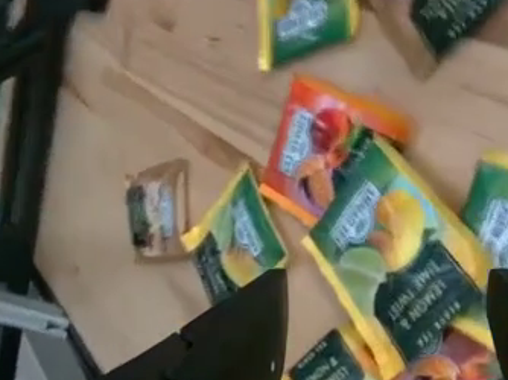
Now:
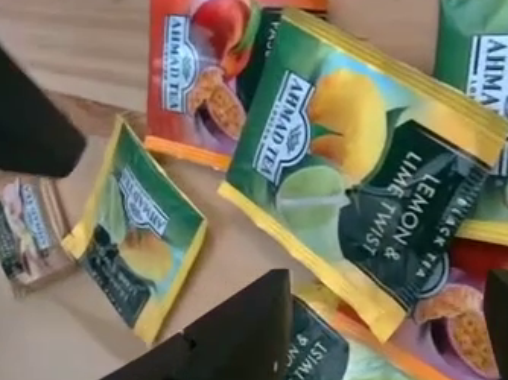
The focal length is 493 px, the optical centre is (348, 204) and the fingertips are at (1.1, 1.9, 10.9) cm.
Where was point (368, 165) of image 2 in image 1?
[403, 261]
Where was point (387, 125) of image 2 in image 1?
[422, 238]
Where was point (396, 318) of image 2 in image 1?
[398, 367]
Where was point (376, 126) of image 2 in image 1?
[415, 237]
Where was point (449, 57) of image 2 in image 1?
[474, 206]
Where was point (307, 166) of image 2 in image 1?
[365, 247]
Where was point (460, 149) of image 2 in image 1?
[463, 270]
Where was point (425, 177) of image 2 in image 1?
[438, 281]
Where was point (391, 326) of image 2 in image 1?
[394, 371]
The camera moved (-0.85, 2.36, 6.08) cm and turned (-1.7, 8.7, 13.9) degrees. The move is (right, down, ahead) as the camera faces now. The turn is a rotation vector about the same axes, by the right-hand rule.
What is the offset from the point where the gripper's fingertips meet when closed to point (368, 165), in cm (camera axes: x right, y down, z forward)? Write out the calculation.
Same point in image 1: (403, 261)
Lens distortion: small
With the camera's turn undone = (403, 261) rotated by (1.7, -8.7, -13.9) degrees = (339, 240)
Parallax in y = 240 - 165 = 75 px
Pixels from centre = 240 - 204 = 36 px
Depth = (focal length * move down - pixels from centre * move ahead) / parallax = (493 * 2.36 - 36 * 6.08) / 75 = (1163.48 - 218.88) / 75 = 944.6 / 75 = 12.6 cm
Right of the camera = (x - centre x) * depth / focal length = (368 - 348) * 12.6 / 493 = 0.5 cm
Down from the camera = (y - centre y) * depth / focal length = (165 - 204) * 12.6 / 493 = -1.0 cm
From the fingertips = (right, down, depth) - fingertips = (0.5, -1.0, 12.6) - (1.1, 1.9, 10.9) = (-0.6, -2.9, 1.7) cm
Is that point where the fingertips would close? no
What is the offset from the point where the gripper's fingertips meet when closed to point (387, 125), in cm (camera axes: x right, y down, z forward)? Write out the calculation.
Same point in image 1: (422, 238)
Lens distortion: small
With the camera's turn undone = (422, 238) rotated by (1.7, -8.7, -13.9) degrees = (351, 214)
Parallax in y = 214 - 125 = 89 px
Pixels from centre = 214 - 204 = 10 px
Depth = (focal length * move down - pixels from centre * move ahead) / parallax = (493 * 2.36 - 10 * 6.08) / 89 = (1163.48 - 60.8) / 89 = 1102.68 / 89 = 12.4 cm
Right of the camera = (x - centre x) * depth / focal length = (387 - 348) * 12.4 / 493 = 1.0 cm
Down from the camera = (y - centre y) * depth / focal length = (125 - 204) * 12.4 / 493 = -2.0 cm
From the fingertips = (right, down, depth) - fingertips = (1.0, -2.0, 12.4) - (1.1, 1.9, 10.9) = (-0.1, -3.9, 1.5) cm
Is that point where the fingertips would close? no
